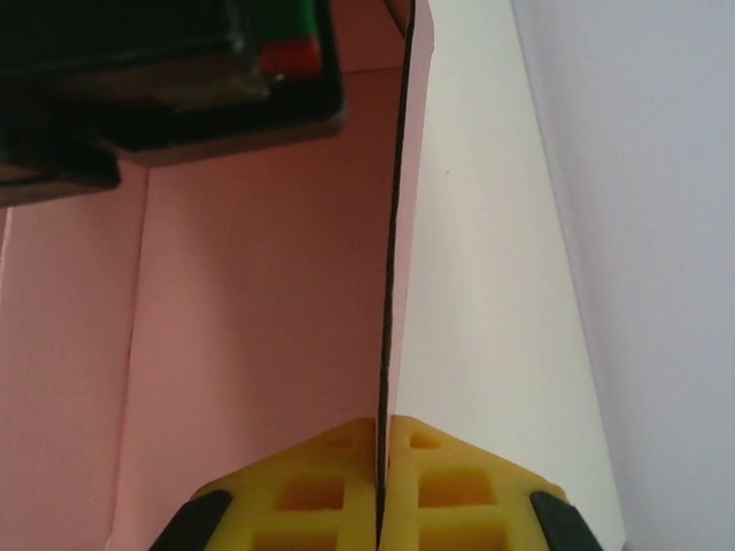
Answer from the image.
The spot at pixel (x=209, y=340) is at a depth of 17 centimetres.
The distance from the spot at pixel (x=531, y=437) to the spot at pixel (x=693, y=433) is 23 centimetres.
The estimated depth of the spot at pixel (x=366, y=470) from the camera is 7 centimetres.
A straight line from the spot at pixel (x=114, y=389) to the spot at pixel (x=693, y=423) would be 58 centimetres long.
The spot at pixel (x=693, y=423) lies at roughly 50 centimetres from the camera.
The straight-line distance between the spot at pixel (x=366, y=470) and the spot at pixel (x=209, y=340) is 11 centimetres.
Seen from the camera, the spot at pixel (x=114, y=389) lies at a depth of 17 centimetres.
